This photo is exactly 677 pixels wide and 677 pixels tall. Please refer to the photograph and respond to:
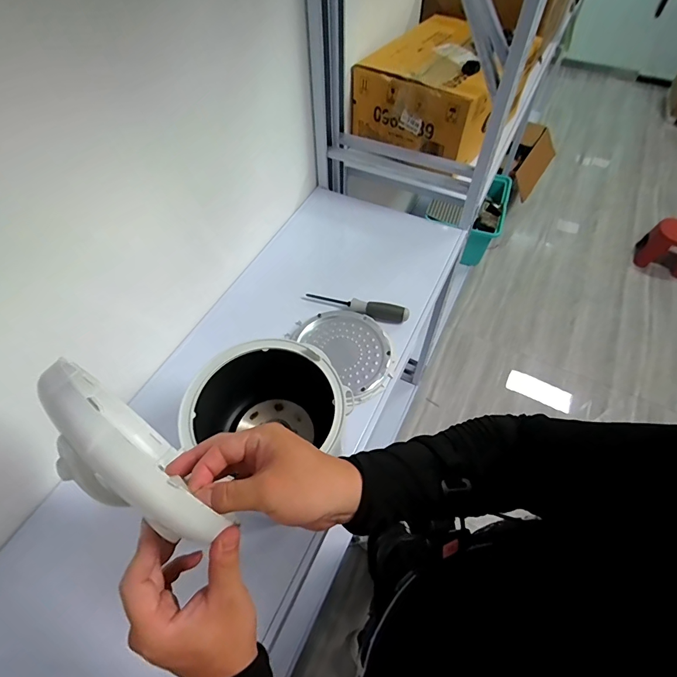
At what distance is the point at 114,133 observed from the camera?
0.67 metres

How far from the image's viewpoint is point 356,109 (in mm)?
1141

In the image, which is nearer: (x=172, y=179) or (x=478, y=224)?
(x=172, y=179)

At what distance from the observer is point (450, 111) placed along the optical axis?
961mm

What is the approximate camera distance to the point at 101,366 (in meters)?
0.71

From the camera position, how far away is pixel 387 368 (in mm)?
723

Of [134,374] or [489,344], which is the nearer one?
[134,374]

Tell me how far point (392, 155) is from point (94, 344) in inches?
32.51

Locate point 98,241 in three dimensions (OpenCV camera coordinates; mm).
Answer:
(-428, -172, 706)

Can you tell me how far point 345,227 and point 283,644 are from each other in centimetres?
105.5

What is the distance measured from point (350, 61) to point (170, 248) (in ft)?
3.03

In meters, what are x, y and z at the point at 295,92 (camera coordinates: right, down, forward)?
(-0.091, -0.523, 0.842)

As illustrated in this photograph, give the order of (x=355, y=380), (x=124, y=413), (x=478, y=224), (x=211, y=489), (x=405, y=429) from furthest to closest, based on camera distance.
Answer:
(x=478, y=224) → (x=405, y=429) → (x=355, y=380) → (x=124, y=413) → (x=211, y=489)

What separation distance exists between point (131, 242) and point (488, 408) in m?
1.59

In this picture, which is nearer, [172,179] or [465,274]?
[172,179]

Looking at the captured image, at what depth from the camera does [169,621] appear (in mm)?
289

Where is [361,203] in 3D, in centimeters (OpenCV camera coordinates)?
(6.2, -35.8, 105.6)

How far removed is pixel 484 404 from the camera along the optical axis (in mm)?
1814

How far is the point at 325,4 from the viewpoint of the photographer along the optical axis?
77.5 cm

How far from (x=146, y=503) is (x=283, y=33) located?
843mm

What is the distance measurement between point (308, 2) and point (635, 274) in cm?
211.6

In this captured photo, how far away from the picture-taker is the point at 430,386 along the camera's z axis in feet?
5.83

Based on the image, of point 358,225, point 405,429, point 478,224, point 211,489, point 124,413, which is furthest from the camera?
point 478,224
